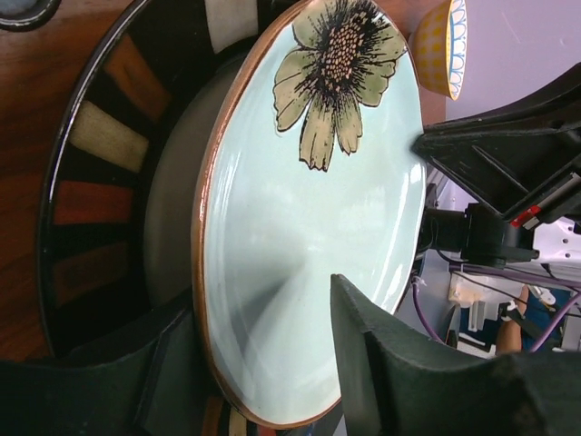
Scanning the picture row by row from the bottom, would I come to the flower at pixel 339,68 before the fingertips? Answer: no
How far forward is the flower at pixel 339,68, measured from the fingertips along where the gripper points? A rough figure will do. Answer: 8 cm
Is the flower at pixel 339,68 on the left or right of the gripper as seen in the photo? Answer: right
